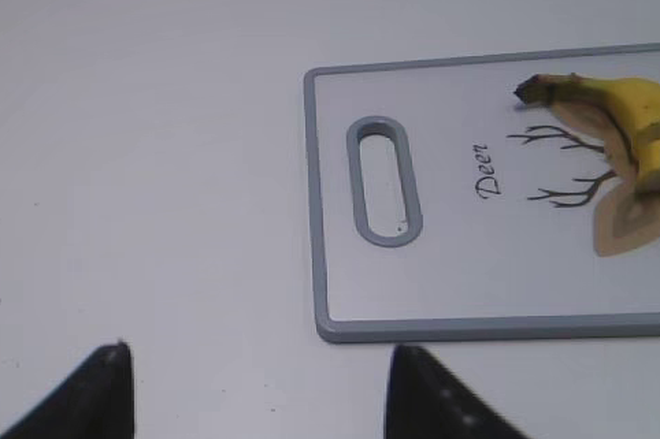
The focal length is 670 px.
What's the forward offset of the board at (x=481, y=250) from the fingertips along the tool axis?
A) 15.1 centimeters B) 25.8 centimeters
B
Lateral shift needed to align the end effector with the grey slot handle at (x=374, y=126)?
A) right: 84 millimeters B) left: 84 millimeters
A
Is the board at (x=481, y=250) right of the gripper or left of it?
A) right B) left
A
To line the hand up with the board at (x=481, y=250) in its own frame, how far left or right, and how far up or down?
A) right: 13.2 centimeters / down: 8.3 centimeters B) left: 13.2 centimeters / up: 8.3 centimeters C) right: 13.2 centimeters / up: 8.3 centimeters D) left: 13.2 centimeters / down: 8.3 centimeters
A
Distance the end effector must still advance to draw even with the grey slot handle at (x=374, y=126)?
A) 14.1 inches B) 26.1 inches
A
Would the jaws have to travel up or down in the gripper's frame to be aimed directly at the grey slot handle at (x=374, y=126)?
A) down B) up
A
